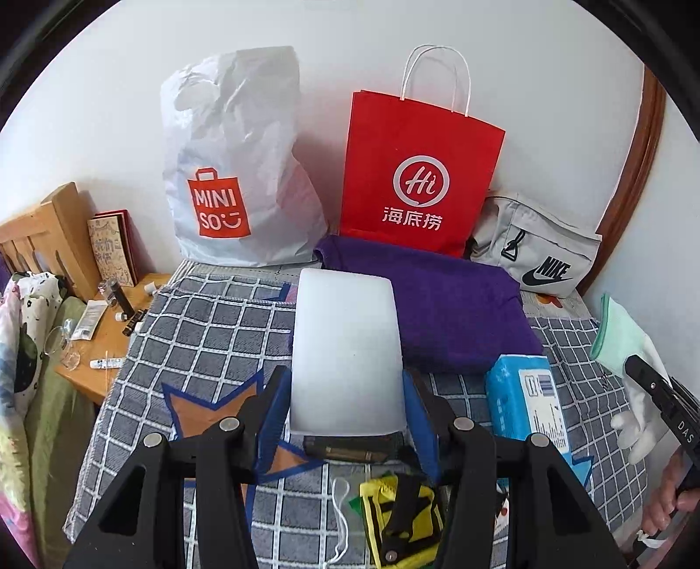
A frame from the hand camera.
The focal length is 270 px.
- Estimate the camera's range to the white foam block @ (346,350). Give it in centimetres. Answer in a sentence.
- In this image, the depth of the white foam block @ (346,350) is roughly 11.4 cm.
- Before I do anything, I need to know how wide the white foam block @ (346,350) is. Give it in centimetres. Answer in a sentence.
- The white foam block @ (346,350) is roughly 4.8 cm across.
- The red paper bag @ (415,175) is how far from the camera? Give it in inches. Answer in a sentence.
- The camera sees the red paper bag @ (415,175) at a depth of 13.9 in.
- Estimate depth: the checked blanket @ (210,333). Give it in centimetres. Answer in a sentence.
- The checked blanket @ (210,333) is at a depth of 32.7 cm.
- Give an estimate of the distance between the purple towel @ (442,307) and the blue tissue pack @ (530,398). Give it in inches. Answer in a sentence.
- In the real scene, the purple towel @ (442,307) and the blue tissue pack @ (530,398) are separated by 7.9 in, point to point.
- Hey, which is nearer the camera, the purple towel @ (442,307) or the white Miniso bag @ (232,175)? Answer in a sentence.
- Looking at the purple towel @ (442,307) and the white Miniso bag @ (232,175), the camera sits closer to the white Miniso bag.
